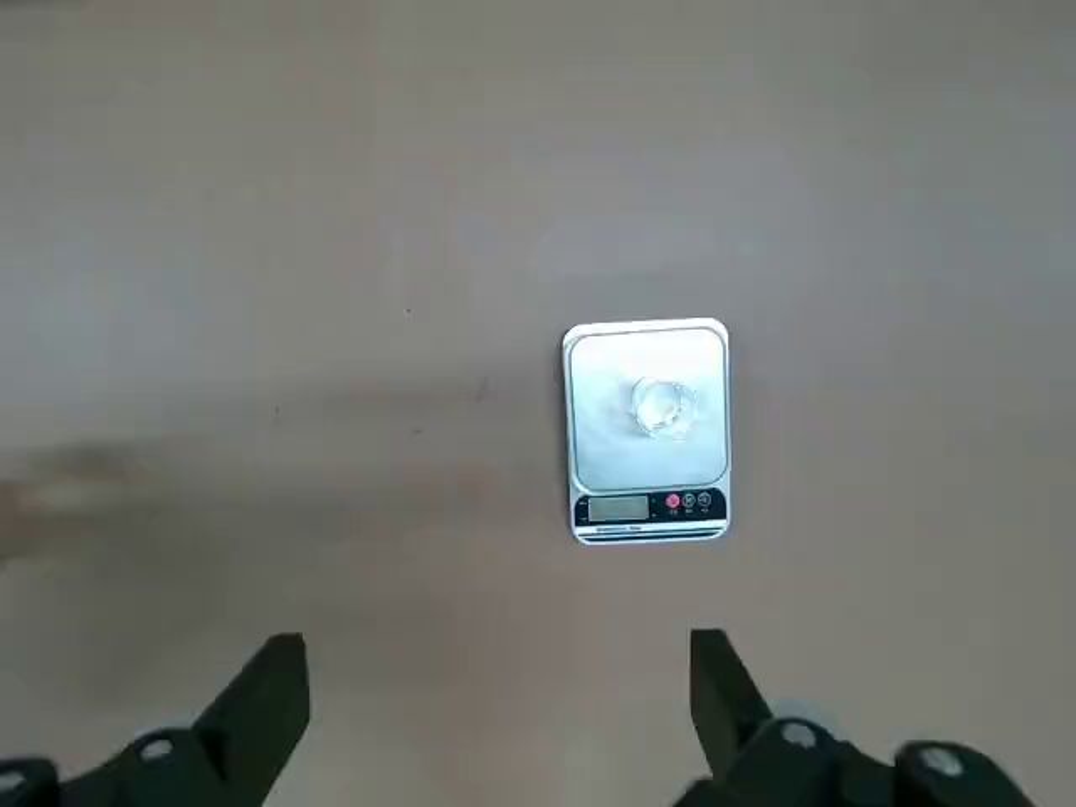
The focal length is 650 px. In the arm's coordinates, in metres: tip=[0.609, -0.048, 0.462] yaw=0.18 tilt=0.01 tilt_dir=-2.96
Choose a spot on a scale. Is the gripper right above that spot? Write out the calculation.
Scale: at (644, 382)
Going straight down, the gripper lands at: (536, 409)
Error right in the image: about 0.094 m
Error up in the image: about 0.028 m
Image right, in the arm's axes = (cos(yaw), sin(yaw)) = (cos(0.18), sin(0.18)) = (0.984, 0.179)
Image up, in the arm's axes = (-sin(yaw), cos(yaw)) = (-0.179, 0.984)
Move = error right * image right + error up * image up = 0.094 * (0.984, 0.179) + 0.028 * (-0.179, 0.984) = (0.087, 0.044) m
Goal = tip + move = (0.609, -0.048) + (0.087, 0.044) = (0.696, -0.004) m
Distance to move = sqrt(0.087^2 + 0.044^2) = 0.097 m
Lined up (within 0.02 m)? 0.097 >= 0.02, so no
